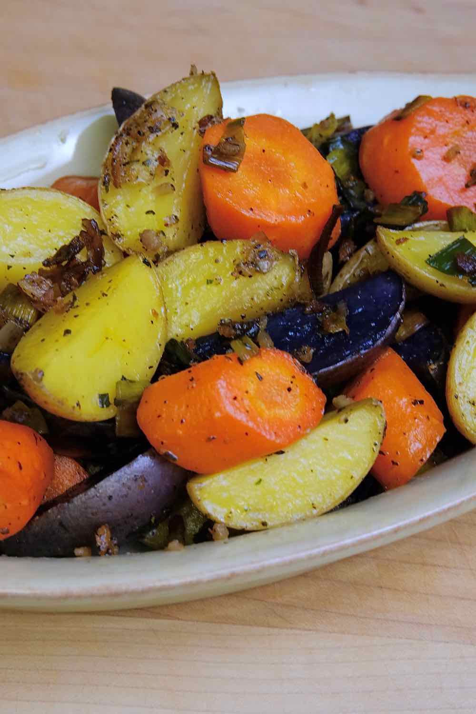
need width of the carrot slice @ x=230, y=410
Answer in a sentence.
To grasp the carrot slice @ x=230, y=410, the gripper must open about 2.4 centimeters.
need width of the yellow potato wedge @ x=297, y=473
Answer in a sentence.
To grasp the yellow potato wedge @ x=297, y=473, the gripper must open about 1.6 centimeters.
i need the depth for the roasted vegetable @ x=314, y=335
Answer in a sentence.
From where the picture was taken, the roasted vegetable @ x=314, y=335 is about 24.5 centimeters away.
